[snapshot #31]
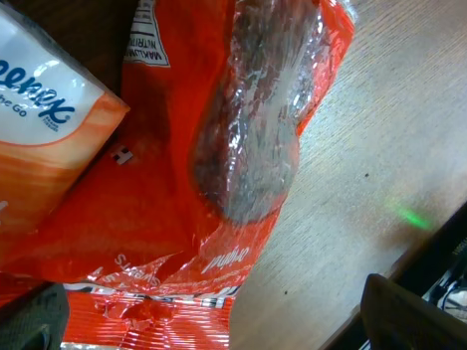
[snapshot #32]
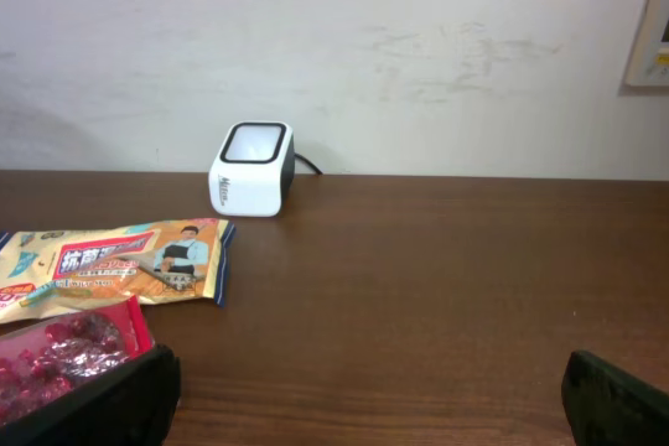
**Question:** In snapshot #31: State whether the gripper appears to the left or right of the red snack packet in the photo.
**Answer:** right

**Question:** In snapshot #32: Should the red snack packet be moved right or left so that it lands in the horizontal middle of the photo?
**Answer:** right

